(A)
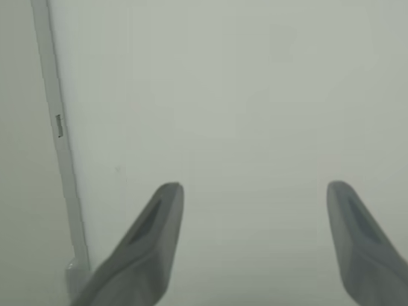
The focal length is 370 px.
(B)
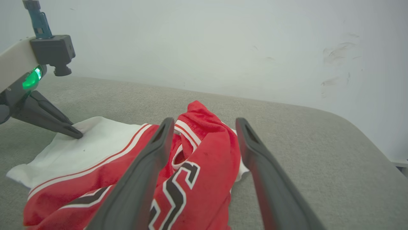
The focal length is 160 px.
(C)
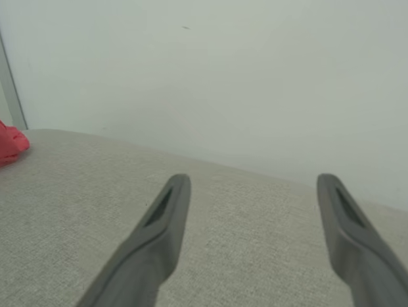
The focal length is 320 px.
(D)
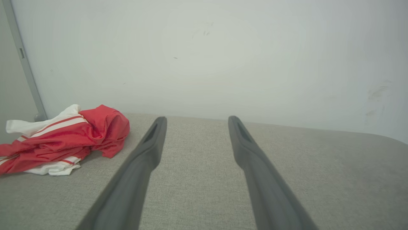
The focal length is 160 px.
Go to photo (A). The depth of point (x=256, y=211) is 558 mm.
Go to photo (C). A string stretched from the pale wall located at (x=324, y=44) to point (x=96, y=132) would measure 590 mm.
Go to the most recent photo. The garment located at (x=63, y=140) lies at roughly 253 mm from the camera.
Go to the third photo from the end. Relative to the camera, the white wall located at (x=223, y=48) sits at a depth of 483 mm.
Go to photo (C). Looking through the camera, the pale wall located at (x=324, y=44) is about 441 mm away.
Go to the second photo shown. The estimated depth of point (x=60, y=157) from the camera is 196 mm.
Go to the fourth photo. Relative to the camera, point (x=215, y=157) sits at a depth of 326 mm.
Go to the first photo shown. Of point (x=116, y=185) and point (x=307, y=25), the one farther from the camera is point (x=116, y=185).
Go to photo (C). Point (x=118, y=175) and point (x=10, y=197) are 108 mm apart.
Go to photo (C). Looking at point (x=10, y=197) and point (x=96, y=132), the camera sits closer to point (x=10, y=197).
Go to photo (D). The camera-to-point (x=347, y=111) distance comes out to 645 mm.
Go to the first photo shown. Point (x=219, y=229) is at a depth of 603 mm.
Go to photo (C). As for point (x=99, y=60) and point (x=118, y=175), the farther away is point (x=99, y=60).
